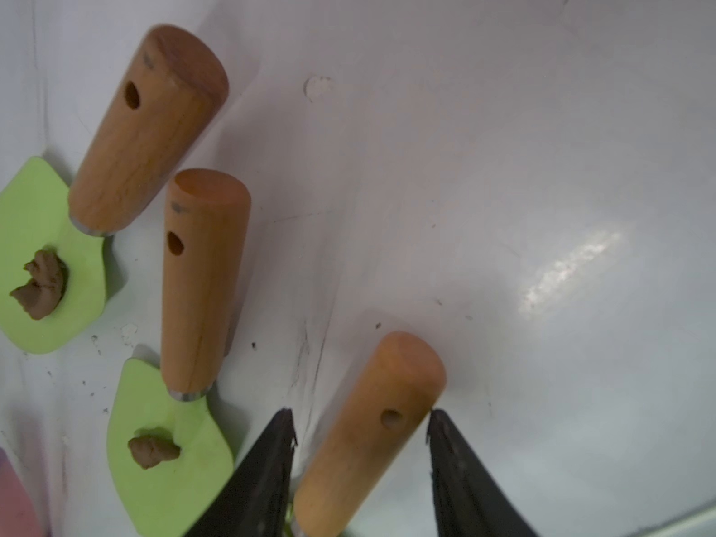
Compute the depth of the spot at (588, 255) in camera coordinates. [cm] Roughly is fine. 9 cm.
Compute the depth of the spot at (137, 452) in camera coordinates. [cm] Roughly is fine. 15 cm.
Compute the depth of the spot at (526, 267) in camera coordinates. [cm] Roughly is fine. 10 cm.
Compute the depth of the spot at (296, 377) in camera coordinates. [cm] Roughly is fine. 13 cm.
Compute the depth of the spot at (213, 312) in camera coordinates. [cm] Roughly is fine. 10 cm.
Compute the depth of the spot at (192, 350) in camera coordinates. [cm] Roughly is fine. 11 cm.
